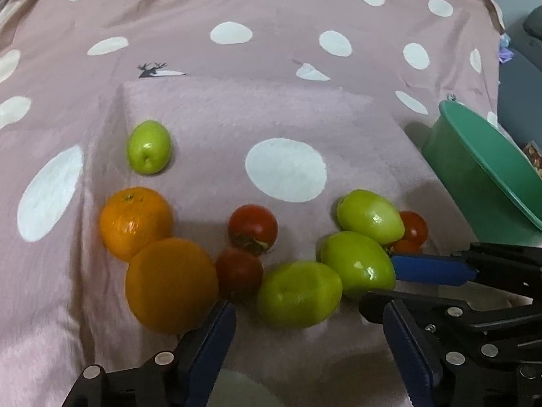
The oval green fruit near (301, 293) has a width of 4.3 centimeters.
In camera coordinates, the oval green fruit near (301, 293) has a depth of 12.6 centimeters.
